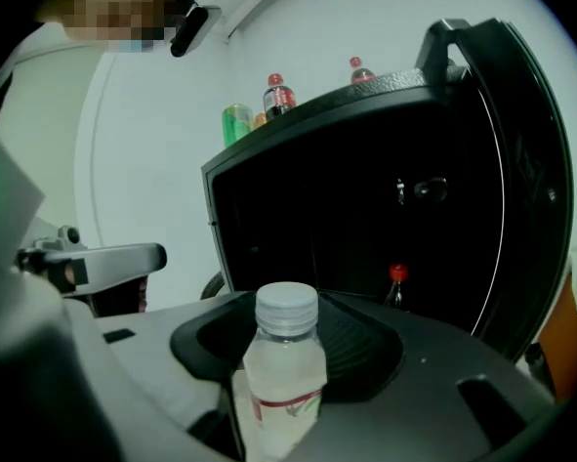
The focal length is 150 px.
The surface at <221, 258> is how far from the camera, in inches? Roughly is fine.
About 10 in.

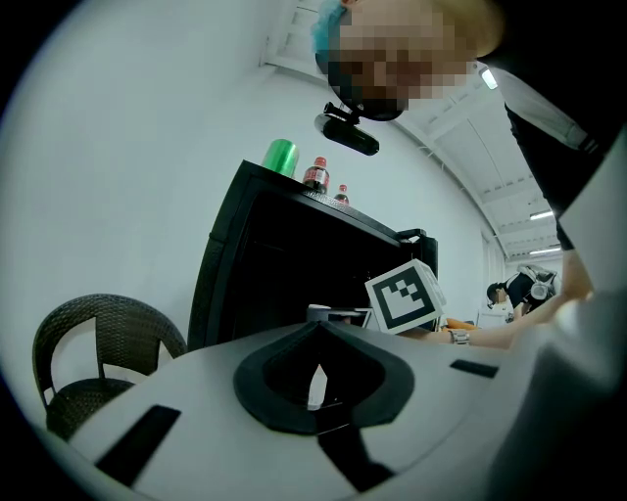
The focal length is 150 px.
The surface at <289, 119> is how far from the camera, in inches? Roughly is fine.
About 34 in.

